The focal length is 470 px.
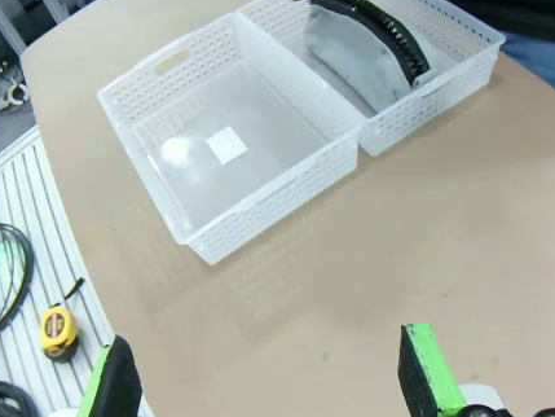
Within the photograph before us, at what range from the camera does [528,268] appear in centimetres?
40.7

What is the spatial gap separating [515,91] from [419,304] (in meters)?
0.298

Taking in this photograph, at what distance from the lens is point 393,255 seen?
44.8cm

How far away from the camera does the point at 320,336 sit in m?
0.427

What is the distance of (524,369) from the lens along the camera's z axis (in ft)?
1.172

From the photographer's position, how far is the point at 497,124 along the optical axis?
0.497 metres

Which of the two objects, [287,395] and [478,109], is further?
[478,109]

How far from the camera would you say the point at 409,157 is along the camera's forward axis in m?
0.509

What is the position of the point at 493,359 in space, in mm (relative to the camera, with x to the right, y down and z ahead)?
(191, 133, 373)

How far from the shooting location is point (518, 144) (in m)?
0.474

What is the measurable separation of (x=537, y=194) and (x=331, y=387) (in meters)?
0.285

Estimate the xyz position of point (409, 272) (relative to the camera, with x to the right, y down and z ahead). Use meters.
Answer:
(0.125, 0.060, 0.433)

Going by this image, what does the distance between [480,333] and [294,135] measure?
1.019ft

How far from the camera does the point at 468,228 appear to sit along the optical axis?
44.4cm

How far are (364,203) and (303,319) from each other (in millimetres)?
138

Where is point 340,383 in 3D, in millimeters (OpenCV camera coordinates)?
(55, 155, 396)

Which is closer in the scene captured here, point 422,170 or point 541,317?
point 541,317

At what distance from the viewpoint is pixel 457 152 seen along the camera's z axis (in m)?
0.494

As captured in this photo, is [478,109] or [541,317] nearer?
[541,317]

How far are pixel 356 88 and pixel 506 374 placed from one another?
0.381 metres

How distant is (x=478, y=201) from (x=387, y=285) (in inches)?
5.23
